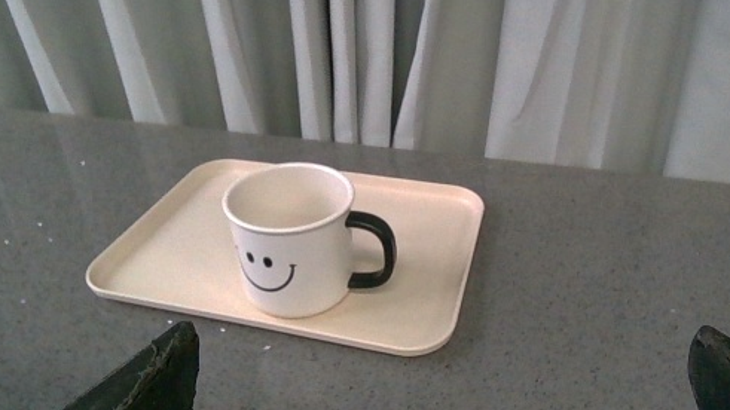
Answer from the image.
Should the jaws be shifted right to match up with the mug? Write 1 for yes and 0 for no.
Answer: 0
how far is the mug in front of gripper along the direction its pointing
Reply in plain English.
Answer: Along the gripper's pointing direction, the mug lies ahead of the fingertips by 26.0 centimeters.
